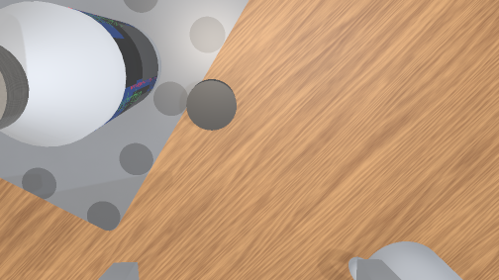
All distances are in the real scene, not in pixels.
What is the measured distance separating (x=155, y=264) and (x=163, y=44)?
0.183 m

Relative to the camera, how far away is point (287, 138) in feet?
1.007

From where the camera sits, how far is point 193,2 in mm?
277

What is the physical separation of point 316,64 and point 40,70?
0.684ft

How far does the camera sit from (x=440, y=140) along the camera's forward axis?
316 millimetres

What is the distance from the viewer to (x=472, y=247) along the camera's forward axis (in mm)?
342

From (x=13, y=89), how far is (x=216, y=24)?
0.621ft

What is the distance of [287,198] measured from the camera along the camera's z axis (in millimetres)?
319

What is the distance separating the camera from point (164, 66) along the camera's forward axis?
11.30 inches

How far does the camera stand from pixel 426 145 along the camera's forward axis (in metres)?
0.316

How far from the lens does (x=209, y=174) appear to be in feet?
1.016

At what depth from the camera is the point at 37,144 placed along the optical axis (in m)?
0.164

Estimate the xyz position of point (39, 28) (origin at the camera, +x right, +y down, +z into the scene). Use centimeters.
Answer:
(-7.9, -4.2, 14.0)

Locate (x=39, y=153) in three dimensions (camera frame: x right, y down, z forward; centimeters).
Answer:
(-16.5, 1.1, 29.6)

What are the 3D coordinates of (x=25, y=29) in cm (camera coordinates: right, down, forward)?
(-8.2, -4.0, 13.6)
